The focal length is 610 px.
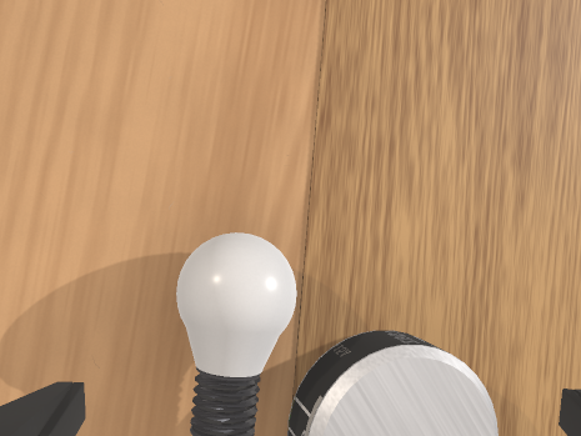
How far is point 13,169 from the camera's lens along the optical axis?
23.6cm

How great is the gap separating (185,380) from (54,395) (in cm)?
14.4

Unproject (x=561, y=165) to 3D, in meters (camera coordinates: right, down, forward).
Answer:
(0.134, -0.026, 0.302)

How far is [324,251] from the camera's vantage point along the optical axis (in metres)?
0.27

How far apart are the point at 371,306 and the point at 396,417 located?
0.168 feet

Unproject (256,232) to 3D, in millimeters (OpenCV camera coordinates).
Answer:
(-15, 6, 264)

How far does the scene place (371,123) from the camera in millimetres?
274

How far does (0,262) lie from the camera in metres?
0.24

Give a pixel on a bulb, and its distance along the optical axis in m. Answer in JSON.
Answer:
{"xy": [233, 329], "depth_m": 0.218}

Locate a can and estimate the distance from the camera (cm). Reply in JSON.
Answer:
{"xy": [391, 419], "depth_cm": 24.5}

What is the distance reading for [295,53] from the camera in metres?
0.26

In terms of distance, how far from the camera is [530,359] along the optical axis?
30.2 centimetres

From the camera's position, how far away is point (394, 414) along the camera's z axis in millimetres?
245

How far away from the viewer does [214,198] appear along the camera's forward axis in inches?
10.15
